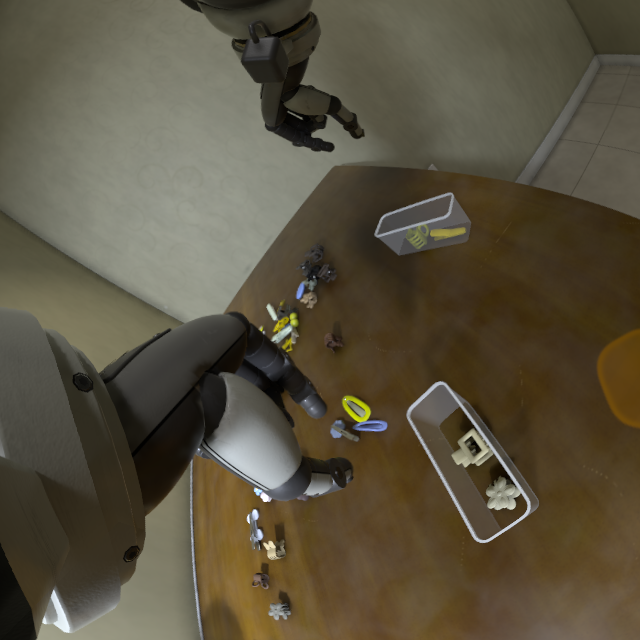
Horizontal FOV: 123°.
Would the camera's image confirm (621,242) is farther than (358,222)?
No

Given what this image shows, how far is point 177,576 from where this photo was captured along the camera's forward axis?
1.041 ft

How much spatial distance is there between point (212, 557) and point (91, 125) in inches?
43.82

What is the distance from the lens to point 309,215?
702 millimetres

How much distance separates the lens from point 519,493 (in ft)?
0.43

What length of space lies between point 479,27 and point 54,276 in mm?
1775

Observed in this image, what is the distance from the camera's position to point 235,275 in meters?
0.95

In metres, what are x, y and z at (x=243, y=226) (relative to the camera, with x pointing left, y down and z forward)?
(0.239, -0.292, 0.882)

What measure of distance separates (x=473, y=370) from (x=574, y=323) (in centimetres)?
8.6

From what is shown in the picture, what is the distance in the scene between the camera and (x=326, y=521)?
23.5cm

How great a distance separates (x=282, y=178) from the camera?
33.11 inches

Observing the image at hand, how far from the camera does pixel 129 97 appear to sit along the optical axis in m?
0.58

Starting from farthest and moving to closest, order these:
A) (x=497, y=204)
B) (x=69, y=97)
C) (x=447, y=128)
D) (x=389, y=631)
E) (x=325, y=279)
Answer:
(x=447, y=128) → (x=69, y=97) → (x=325, y=279) → (x=497, y=204) → (x=389, y=631)

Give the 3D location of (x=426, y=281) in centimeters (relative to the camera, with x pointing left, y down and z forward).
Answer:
(-10.9, -4.0, 29.2)

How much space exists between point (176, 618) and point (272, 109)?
2.147 ft

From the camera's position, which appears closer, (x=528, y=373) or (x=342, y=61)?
(x=528, y=373)

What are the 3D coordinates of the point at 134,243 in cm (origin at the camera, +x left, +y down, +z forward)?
(58.9, -24.3, 80.1)

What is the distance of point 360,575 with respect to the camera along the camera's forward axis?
17.8cm

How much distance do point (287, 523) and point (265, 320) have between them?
39.1 centimetres

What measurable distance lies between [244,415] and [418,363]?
20.9cm

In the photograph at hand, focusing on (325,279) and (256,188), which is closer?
(325,279)

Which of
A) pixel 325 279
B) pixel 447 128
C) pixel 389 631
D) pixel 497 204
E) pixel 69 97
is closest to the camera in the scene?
pixel 389 631

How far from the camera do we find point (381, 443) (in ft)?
0.79
